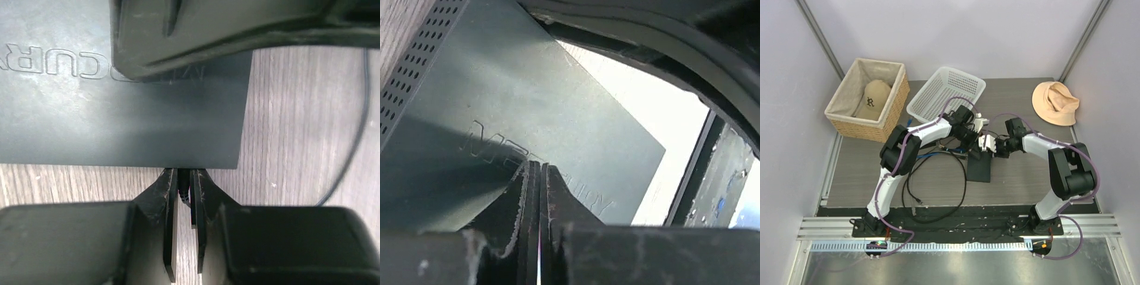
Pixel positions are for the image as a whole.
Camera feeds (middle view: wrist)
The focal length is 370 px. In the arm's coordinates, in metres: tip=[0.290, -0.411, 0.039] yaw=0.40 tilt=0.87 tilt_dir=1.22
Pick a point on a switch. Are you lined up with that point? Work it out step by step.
Switch: pixel (460, 113)
Where the gripper would land if it went straight down: (498, 150)
Gap right in the picture ≈ -0.031 m
Gap up in the picture ≈ 0.028 m
Picture right, in the arm's axes = (cos(yaw), sin(yaw)) = (cos(0.40), sin(0.40)) = (0.921, 0.389)
Picture up, in the arm's axes = (-sin(yaw), cos(yaw)) = (-0.389, 0.921)
Move = gap right · picture right + gap up · picture up = -0.031 · (0.921, 0.389) + 0.028 · (-0.389, 0.921) = (-0.039, 0.014) m
Goal = tip + move = (0.290, -0.411) + (-0.039, 0.014) = (0.251, -0.397) m
Length of the move = √((-0.039)² + 0.014²) = 0.041 m
Lined up (within 0.02 m)? 0.041 ≥ 0.02, so no
